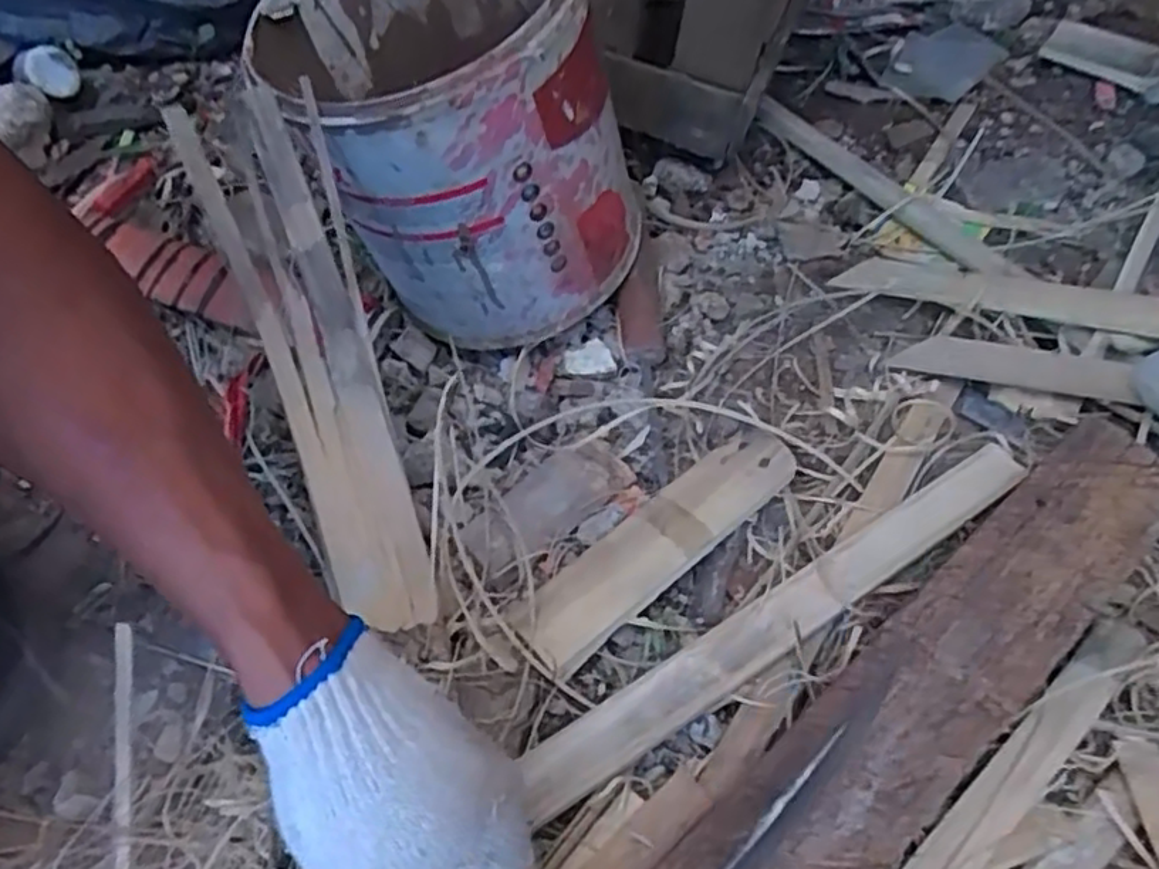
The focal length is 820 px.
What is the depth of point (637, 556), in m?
0.440
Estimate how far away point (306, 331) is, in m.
0.402
